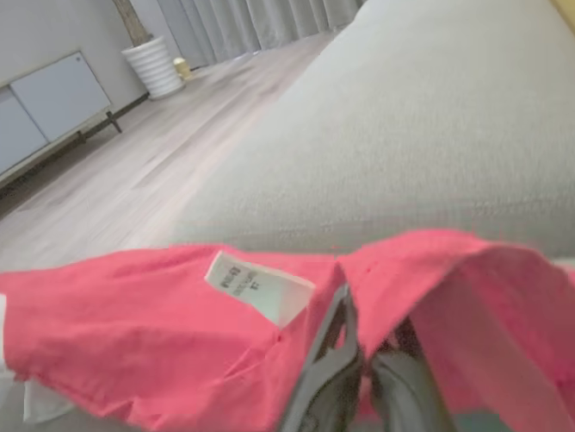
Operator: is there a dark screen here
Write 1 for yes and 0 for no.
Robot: 0
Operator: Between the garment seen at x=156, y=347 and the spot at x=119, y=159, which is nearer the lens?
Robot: In this photo, of the spot at x=119, y=159 and the garment seen at x=156, y=347, the one closer to the camera is the garment seen at x=156, y=347.
